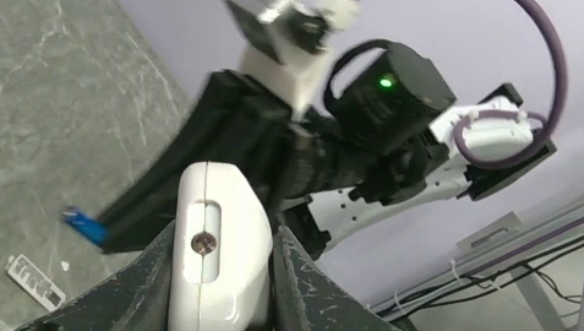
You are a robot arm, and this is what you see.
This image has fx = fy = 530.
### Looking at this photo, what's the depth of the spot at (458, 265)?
About 0.865 meters from the camera.

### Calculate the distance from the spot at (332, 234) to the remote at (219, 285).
I'd say 0.483 meters.

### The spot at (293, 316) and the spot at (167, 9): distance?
Roughly 0.854 meters.

